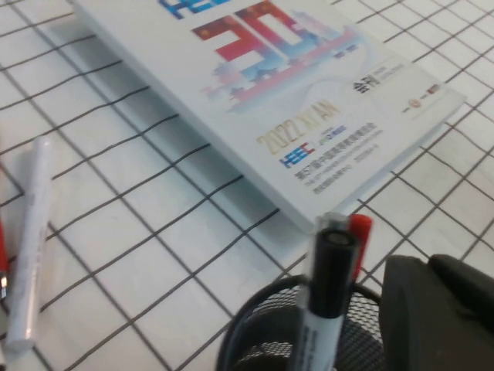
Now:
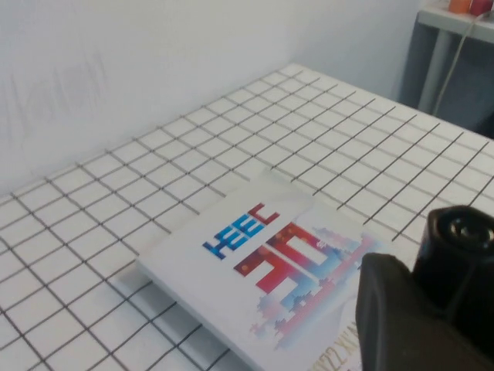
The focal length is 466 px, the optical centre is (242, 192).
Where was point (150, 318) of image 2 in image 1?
[83, 71]
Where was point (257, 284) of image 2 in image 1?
[217, 50]
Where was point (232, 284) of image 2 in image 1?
[187, 45]
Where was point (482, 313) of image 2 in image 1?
on the gripper
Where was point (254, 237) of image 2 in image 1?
[221, 6]
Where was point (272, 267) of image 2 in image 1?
[237, 38]
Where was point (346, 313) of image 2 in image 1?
[313, 93]
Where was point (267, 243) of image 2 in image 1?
[235, 14]
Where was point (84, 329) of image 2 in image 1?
[0, 69]
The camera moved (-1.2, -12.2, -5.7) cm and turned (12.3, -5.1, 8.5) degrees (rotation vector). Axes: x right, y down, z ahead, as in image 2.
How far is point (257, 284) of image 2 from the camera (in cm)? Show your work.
Same point in image 1: (217, 50)
Lens distortion: small
With the camera's turn undone = (217, 50) rotated by (-12.3, 5.1, -8.5) degrees = (246, 156)
Shift in y = 156 - 284 = -128 px
Pixels from centre = 156 - 192 = -36 px
Depth = (focal length · move down - pixels from centre · move ahead) / shift = (466 · (-12.2) - (-36) · (-5.7)) / (-128) = (-5685.2 - 205.2) / (-128) = -5890.4 / (-128) = 46.0 cm
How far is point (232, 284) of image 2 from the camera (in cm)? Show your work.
Same point in image 1: (187, 45)
Lens distortion: small
With the camera's turn undone = (187, 45) rotated by (-12.3, 5.1, -8.5) degrees = (217, 156)
Shift in y = 156 - 284 = -128 px
Pixels from centre = 156 - 192 = -36 px
Depth = (focal length · move down - pixels from centre · move ahead) / shift = (466 · (-12.2) - (-36) · (-5.7)) / (-128) = (-5685.2 - 205.2) / (-128) = -5890.4 / (-128) = 46.0 cm
